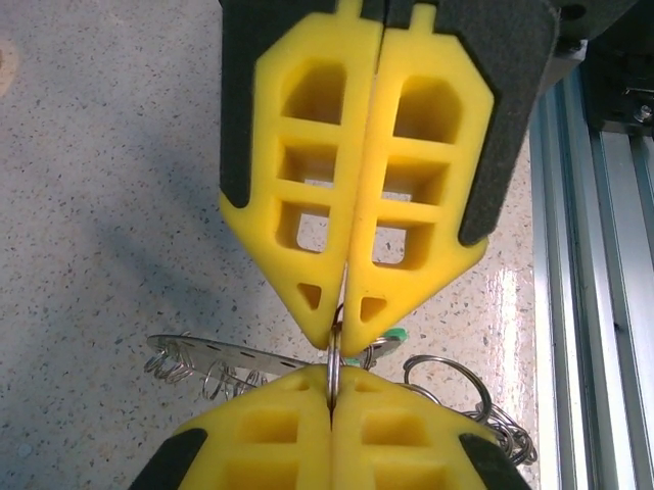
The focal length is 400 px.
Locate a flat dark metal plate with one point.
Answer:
(235, 355)

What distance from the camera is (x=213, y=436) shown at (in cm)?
6.3

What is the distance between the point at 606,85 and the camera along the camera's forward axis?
32.3 centimetres

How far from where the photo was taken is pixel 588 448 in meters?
0.22

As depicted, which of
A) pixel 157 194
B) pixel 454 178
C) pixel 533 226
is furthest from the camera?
pixel 157 194

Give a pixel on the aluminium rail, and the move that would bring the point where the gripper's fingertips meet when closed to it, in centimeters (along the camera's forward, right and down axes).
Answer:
(603,256), offset (17.2, 18.5, -2.6)

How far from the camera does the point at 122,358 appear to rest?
0.799 feet

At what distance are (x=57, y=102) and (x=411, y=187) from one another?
381 millimetres

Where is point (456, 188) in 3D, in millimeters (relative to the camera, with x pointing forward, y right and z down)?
(69, 22, -10)

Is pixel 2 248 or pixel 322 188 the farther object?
pixel 2 248

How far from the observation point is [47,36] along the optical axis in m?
0.39

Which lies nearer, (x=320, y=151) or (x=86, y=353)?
(x=320, y=151)

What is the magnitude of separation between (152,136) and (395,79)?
310 millimetres

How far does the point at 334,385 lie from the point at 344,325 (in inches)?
0.47

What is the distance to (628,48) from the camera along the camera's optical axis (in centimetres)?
32.1

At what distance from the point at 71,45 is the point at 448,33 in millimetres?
446

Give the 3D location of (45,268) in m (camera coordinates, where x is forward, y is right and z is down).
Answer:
(0.273, -0.195, 0.017)

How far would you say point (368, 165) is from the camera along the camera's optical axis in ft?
0.23

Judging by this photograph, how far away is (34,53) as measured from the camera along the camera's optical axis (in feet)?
1.24
